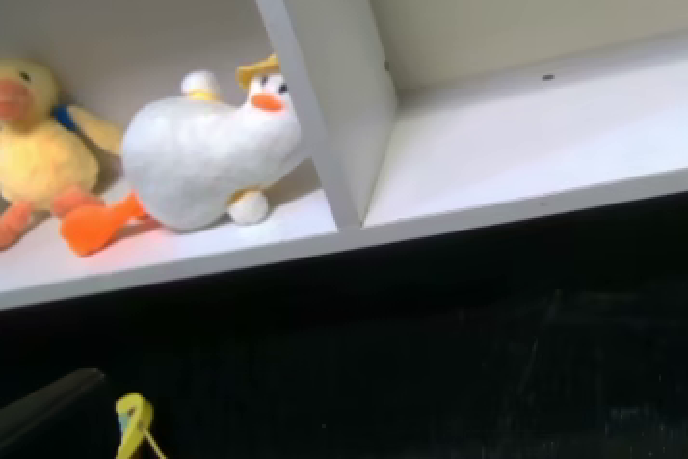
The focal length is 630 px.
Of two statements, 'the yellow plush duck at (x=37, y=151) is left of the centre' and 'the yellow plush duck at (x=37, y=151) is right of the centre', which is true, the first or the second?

the first

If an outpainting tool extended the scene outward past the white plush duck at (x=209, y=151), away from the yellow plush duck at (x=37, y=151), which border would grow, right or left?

right

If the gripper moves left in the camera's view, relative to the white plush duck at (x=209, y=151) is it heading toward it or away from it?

toward it

